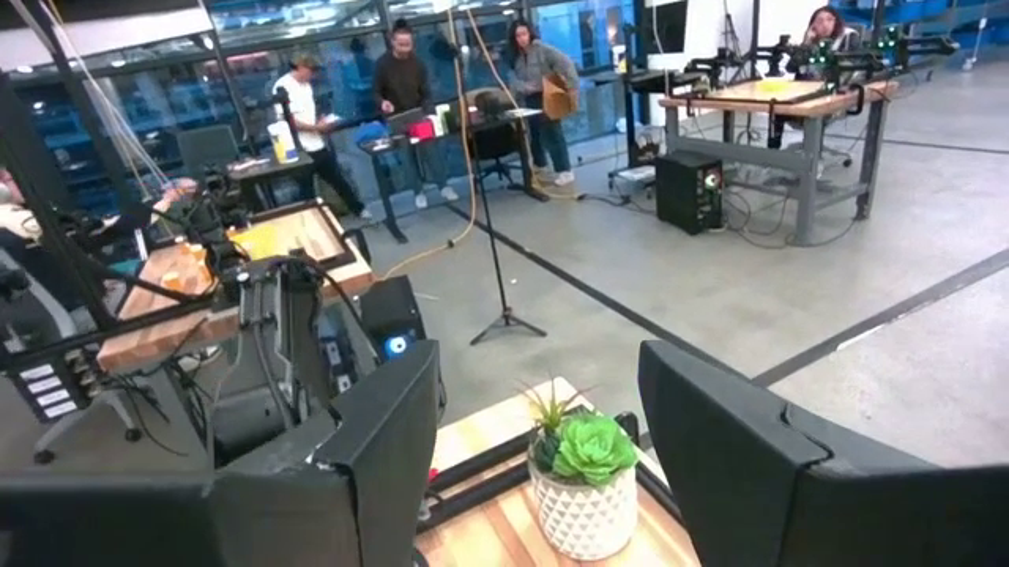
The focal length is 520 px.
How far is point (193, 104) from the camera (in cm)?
471.7
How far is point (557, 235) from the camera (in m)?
4.113
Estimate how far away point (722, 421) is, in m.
0.075
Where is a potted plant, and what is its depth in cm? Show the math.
Position in the image: (584, 455)
Opposite edges: (530, 474), (634, 474)
Size in the image = 634 - 530 = 104 px
Physical size ≈ 12.5 cm
Depth = focal length · physical size / size in the image = 520 · 12.5 / 104 = 62.5 cm
